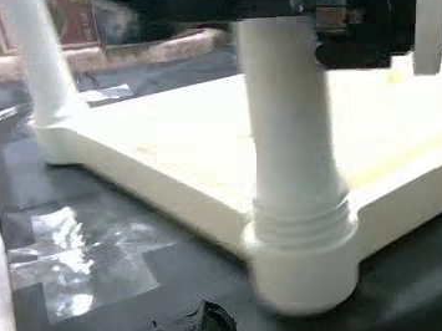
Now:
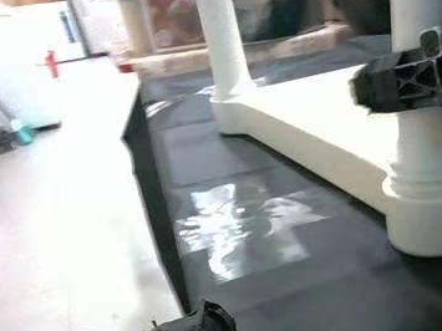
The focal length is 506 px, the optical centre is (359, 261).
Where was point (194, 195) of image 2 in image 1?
[35, 220]
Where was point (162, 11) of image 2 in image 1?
hidden
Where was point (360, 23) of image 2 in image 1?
hidden
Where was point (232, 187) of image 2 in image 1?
[80, 208]
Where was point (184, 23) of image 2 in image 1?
hidden
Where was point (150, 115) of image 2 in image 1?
out of view
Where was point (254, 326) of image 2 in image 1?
out of view
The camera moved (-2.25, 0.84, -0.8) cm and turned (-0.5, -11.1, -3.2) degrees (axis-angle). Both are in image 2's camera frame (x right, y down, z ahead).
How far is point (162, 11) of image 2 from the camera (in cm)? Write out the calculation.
In image 1: hidden, so can't triangulate
Estimated depth ≈ 109.3 cm
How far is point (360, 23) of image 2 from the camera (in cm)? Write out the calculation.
In image 1: hidden, so can't triangulate
Estimated depth ≈ 105.0 cm
